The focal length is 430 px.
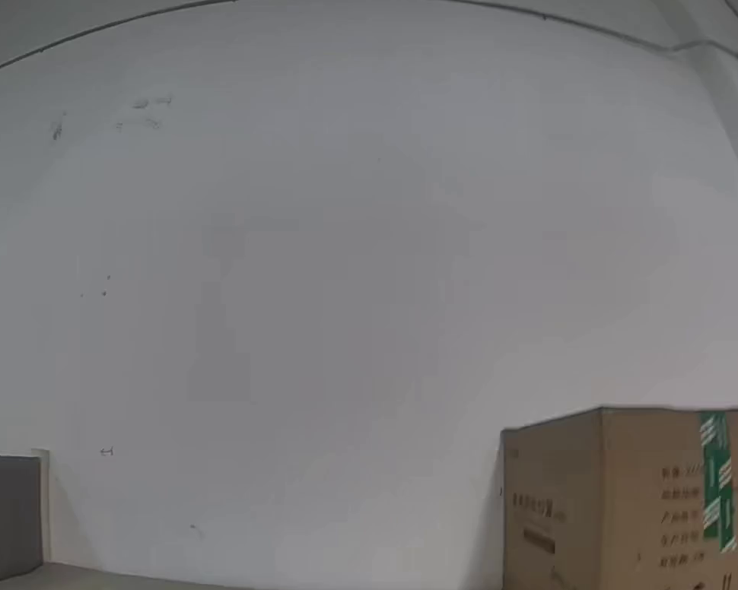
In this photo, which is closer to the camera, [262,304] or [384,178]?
[262,304]

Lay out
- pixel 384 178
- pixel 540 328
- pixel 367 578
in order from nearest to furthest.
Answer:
pixel 367 578 → pixel 540 328 → pixel 384 178

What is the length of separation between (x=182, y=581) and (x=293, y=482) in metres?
0.480

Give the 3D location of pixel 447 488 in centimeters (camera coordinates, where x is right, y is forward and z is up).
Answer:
(23.0, 115.3, -55.7)

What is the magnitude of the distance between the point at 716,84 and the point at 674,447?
8.399 feet

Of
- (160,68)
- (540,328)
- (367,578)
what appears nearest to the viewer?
(367,578)

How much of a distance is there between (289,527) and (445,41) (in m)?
2.128

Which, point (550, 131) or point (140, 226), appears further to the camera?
point (550, 131)

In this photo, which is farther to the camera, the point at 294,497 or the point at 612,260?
the point at 612,260

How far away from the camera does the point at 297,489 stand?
1149 millimetres

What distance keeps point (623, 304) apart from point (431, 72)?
1248mm

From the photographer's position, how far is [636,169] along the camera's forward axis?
1.632 m

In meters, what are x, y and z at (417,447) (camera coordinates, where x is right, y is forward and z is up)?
(0.141, 1.198, -0.441)

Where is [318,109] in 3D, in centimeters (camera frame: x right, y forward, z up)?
(-20.6, 167.7, 75.9)

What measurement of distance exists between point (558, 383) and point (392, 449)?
57.7cm

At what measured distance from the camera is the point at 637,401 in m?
1.258

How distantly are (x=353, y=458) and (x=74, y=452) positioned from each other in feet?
3.129

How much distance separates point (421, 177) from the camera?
5.083 ft

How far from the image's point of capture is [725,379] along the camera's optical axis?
1.301 metres

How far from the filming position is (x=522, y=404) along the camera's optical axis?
1.249 m

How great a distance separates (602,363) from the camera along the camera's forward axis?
4.276 feet

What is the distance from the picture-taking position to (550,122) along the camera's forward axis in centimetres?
169.4

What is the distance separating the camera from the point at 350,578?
1.049 meters
